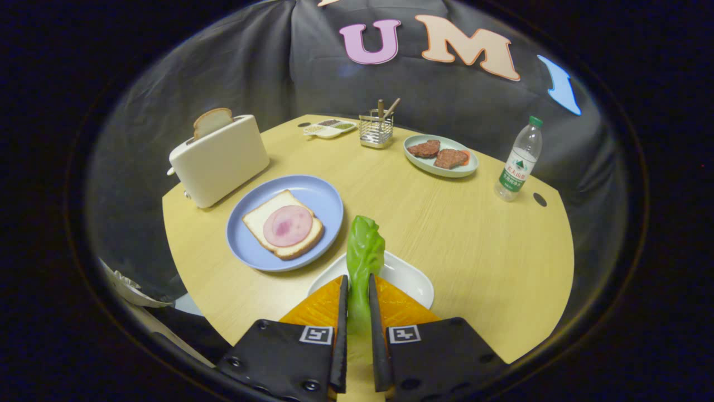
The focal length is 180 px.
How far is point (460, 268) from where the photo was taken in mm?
244

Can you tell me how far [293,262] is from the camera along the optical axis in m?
0.243

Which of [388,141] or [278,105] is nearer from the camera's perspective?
[388,141]

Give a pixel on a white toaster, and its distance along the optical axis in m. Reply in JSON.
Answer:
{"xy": [220, 162], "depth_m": 0.296}

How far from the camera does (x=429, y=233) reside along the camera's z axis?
29.5 centimetres

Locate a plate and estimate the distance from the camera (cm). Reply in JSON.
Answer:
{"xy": [321, 195], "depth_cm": 34.0}

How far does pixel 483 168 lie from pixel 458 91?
1.119ft

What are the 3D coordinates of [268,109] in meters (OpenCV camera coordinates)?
(-0.504, -0.609, 0.753)

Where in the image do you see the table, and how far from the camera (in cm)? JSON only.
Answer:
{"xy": [474, 234], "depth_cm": 28.4}

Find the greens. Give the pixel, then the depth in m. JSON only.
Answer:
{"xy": [365, 251], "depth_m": 0.158}

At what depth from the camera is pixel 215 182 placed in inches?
12.07

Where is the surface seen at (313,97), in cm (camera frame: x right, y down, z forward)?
(-25.2, -65.5, 76.6)

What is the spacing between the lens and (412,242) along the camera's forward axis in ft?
0.937

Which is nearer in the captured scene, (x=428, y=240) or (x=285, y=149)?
(x=428, y=240)

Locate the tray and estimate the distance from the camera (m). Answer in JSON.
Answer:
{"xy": [415, 282], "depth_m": 0.222}

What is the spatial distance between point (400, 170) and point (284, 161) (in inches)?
12.42

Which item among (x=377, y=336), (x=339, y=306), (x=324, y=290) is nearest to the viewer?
(x=377, y=336)

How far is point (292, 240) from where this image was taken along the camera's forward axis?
0.825 ft

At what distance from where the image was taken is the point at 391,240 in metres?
0.291

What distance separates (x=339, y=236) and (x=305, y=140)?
44.0 cm

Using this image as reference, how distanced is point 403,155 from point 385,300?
442 mm

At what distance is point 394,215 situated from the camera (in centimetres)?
32.7
